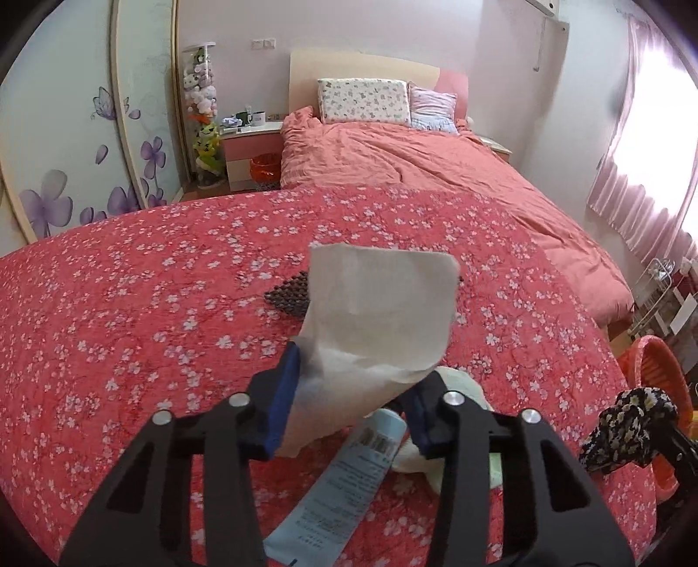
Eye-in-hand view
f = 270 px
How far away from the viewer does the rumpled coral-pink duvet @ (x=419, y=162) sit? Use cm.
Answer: About 117.6 centimeters.
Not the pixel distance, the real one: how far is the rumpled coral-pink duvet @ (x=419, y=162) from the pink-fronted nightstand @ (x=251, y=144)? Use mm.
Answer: About 1095 millimeters.
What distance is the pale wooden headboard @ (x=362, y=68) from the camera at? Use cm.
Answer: About 147.7 centimeters.
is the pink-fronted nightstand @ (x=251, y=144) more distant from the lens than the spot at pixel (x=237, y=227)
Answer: Yes.
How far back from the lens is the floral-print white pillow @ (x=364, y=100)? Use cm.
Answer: About 152.9 centimeters.
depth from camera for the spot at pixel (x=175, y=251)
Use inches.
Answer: About 9.0 inches.
